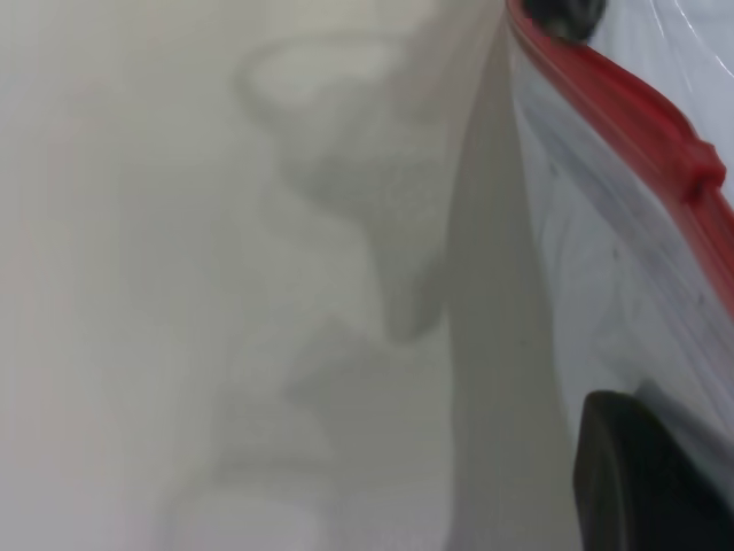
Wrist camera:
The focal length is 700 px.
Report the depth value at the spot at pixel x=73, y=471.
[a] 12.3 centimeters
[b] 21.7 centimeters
b
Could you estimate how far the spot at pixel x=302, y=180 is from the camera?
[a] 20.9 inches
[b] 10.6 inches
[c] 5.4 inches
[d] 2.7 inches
b
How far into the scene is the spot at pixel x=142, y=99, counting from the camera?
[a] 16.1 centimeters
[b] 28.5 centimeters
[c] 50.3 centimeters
b
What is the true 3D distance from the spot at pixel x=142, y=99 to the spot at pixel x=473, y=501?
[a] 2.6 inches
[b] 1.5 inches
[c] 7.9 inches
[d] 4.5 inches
c
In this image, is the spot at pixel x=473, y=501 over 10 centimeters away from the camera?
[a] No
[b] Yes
b
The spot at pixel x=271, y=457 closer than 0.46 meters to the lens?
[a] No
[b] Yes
b
